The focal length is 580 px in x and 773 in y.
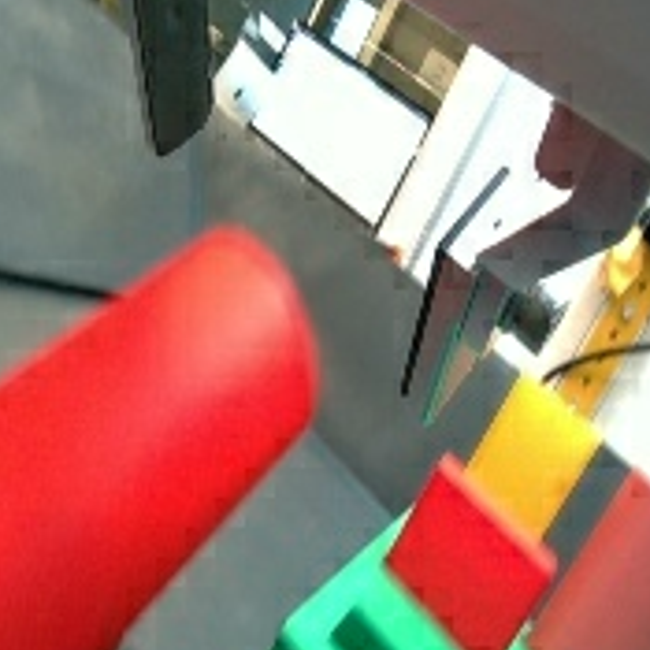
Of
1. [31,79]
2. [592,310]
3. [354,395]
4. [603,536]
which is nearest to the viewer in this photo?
[603,536]

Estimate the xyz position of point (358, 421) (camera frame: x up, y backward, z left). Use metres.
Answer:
(-0.069, -0.552, -0.031)

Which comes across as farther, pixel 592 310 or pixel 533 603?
pixel 592 310

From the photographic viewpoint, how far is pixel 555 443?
0.337 metres

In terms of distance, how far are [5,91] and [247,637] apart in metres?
0.324

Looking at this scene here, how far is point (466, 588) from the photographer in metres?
0.284

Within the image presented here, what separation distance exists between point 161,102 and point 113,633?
99 mm

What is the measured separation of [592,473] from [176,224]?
41.5 centimetres

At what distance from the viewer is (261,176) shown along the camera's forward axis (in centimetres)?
61.4

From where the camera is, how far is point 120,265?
0.482 metres

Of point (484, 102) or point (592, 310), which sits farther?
point (484, 102)

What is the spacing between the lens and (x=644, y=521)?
322 millimetres

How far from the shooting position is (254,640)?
0.907ft

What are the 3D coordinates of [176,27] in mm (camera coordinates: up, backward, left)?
(56, -144, 38)

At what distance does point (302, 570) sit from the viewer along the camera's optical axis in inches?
14.05

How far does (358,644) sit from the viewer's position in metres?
0.249

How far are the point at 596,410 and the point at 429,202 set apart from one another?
2.433m

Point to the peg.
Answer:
(65, 510)
